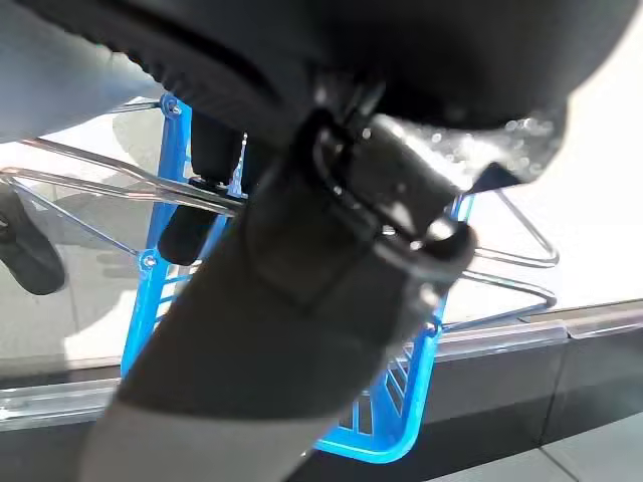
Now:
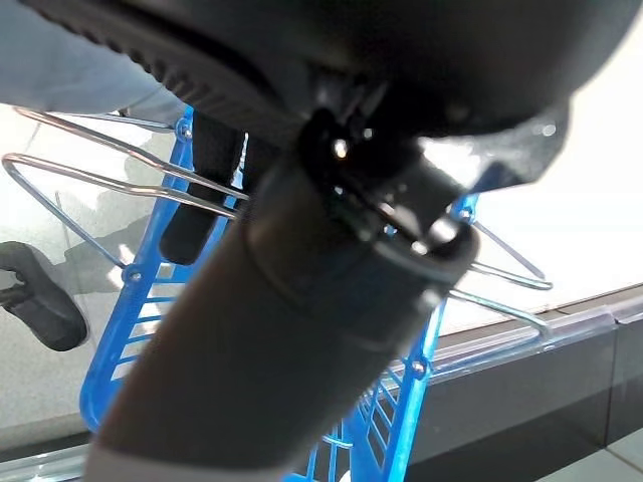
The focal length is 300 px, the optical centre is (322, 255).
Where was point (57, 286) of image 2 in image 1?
[39, 231]
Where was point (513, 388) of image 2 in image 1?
[460, 382]
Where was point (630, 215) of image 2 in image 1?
[602, 238]
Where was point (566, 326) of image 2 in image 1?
[519, 333]
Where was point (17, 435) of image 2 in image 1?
out of view
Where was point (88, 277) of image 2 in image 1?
[71, 227]
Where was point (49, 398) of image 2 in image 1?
[22, 337]
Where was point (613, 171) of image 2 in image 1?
[593, 194]
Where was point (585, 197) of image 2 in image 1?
[561, 215]
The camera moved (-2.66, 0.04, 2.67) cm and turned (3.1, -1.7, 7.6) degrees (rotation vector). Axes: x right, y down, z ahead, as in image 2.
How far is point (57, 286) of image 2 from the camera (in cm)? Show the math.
In image 1: (39, 231)
Lens distortion: small
Without the rotation = (39, 231) rotated by (-3.1, 1.7, -7.6) degrees = (56, 284)
Parallax in y = 284 − 286 = -2 px, too small to triangulate
Estimated depth ≈ 46.5 cm
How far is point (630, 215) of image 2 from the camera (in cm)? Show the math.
In image 1: (602, 238)
Lens distortion: too large to triangulate
Estimated depth ≈ 83.8 cm
